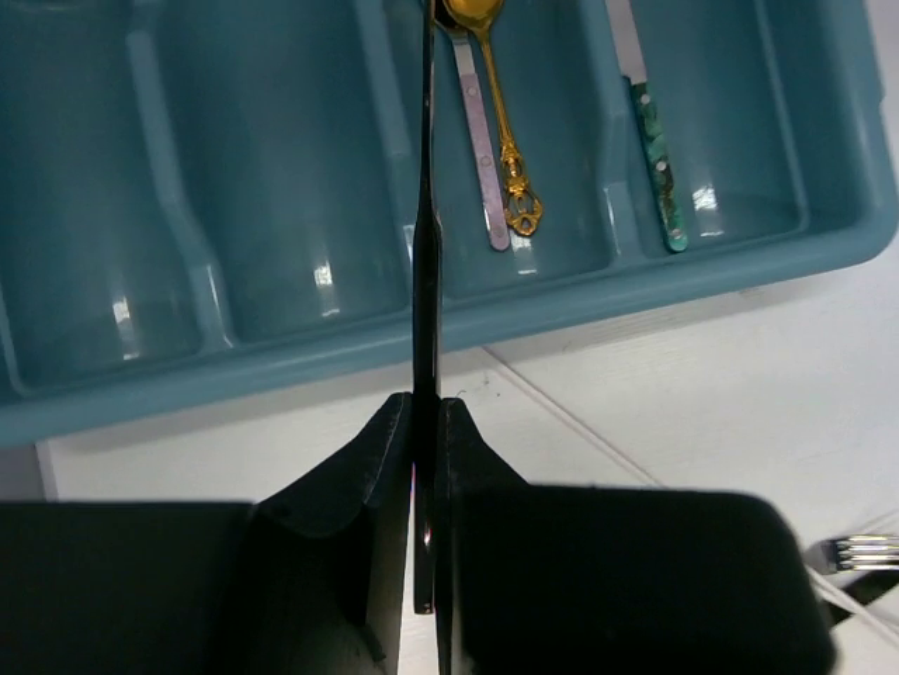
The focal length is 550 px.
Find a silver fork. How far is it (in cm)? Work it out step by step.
Position in the image: (857, 551)
Endpoints: (851, 536), (853, 570)
Size in the image = √((853 - 851)² + (570 - 536)²) = 34 px
Actual size ≈ 2.3 cm
Distance = focal length × actual size / size in the image = 550 × 2.3 / 34 = 37.2 cm
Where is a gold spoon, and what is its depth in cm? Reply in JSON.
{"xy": [526, 207], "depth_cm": 35.9}
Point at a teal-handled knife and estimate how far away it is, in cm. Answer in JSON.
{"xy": [628, 49], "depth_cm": 36.3}
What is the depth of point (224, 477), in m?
0.359
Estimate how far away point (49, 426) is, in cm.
26.6
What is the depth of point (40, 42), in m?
0.336
